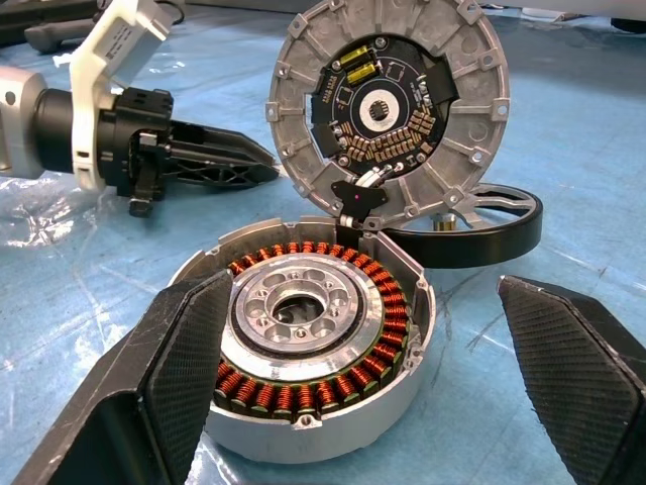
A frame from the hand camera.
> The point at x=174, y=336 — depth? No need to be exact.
The point at x=174, y=336 sits about 0.07m away.
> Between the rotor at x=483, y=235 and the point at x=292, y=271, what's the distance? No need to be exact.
It's about 0.07m.
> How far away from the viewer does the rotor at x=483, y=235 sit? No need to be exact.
Its depth is about 0.15m.
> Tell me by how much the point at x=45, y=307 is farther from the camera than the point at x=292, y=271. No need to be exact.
Around 0.03m deeper.
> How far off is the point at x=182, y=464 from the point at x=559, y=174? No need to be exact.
Roughly 0.26m.
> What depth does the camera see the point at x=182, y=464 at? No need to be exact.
I'd say 0.07m.
